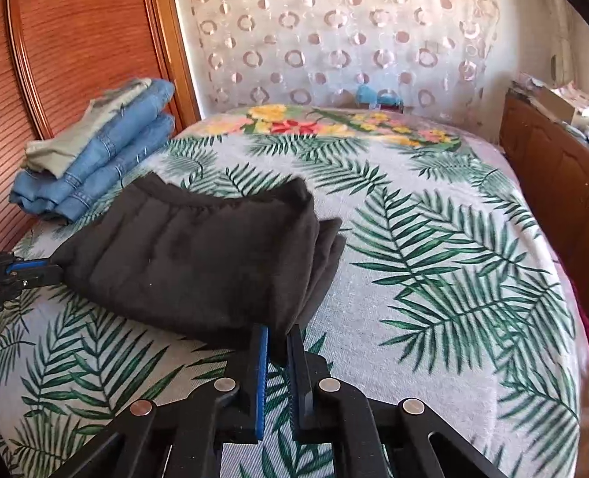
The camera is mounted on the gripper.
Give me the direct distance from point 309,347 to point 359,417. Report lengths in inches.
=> 3.4 inches.
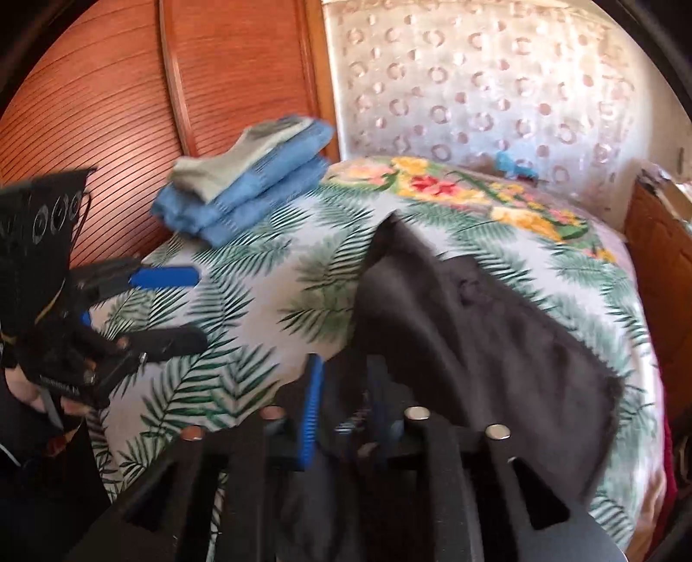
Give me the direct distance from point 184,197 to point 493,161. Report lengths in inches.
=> 76.0 inches.
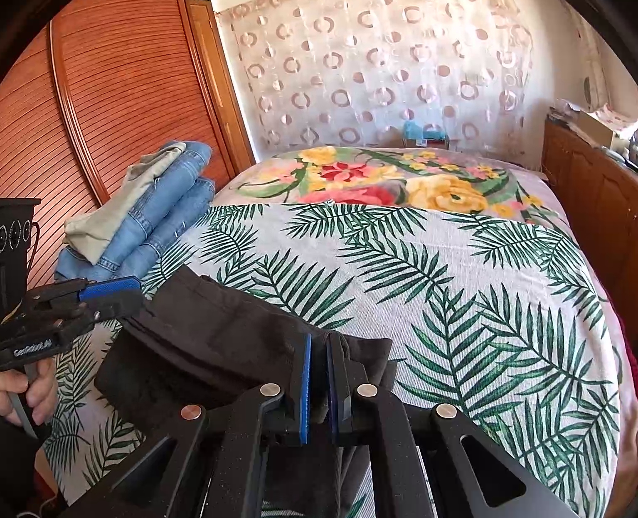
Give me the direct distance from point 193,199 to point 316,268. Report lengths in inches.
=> 10.0 inches.
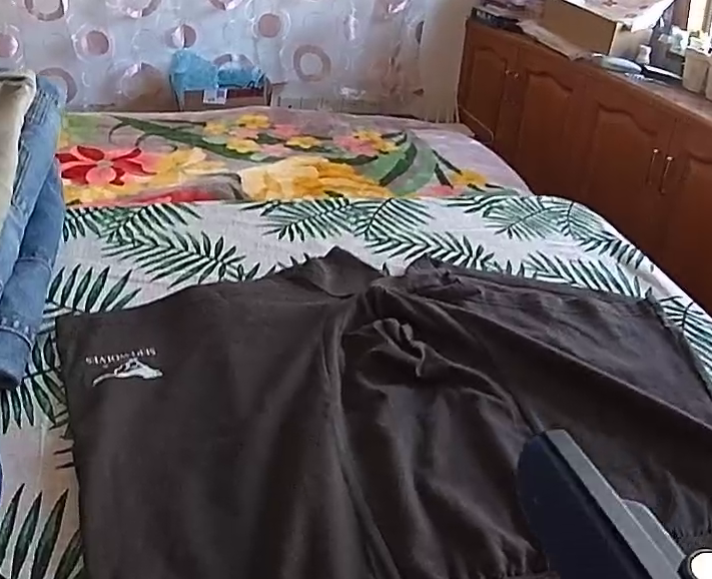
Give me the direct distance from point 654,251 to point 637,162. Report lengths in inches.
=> 9.7 inches.
